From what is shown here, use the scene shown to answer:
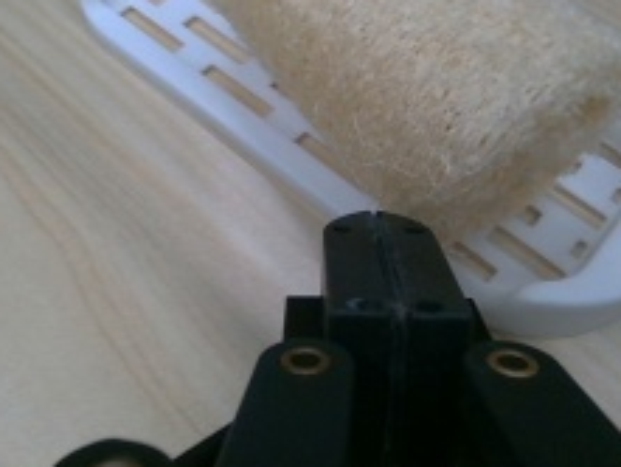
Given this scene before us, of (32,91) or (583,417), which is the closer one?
(583,417)

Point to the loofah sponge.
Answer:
[406, 49]

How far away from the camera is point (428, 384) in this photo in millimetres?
74

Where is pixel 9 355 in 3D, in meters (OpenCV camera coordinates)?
(-0.059, 0.024, 0.120)

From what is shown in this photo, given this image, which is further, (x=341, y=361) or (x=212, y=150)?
(x=212, y=150)

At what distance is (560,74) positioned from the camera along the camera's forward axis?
9.5cm

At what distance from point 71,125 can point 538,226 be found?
110mm

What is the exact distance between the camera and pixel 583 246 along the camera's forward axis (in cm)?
12.9

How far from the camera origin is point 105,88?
151 millimetres

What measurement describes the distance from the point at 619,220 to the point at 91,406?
0.11 metres

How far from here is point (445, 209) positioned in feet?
0.29

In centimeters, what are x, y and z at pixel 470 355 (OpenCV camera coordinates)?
(1.9, 1.4, 7.1)

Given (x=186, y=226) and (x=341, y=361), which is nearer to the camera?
(x=341, y=361)

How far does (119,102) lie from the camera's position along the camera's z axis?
0.489 ft

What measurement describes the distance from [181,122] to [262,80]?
2.3cm

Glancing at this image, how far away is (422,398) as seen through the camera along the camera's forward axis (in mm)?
75

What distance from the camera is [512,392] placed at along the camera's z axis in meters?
0.07
